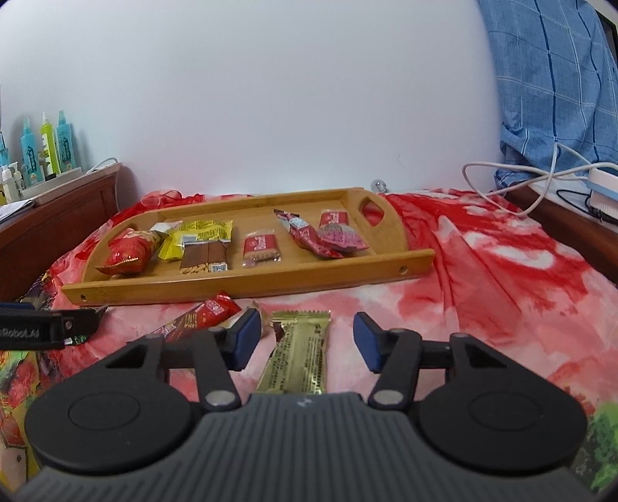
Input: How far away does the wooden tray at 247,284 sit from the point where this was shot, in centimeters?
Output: The wooden tray at 247,284 sits about 23.7 centimeters away.
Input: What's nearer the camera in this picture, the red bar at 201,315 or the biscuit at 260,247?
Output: The red bar is closest.
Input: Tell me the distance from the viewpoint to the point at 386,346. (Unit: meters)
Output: Somewhere near 0.090 meters.
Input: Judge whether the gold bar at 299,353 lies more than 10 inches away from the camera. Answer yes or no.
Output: No.
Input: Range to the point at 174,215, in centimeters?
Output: Close to 45.3 centimeters.
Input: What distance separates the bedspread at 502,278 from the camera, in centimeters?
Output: Roughly 23.0 centimeters from the viewpoint.
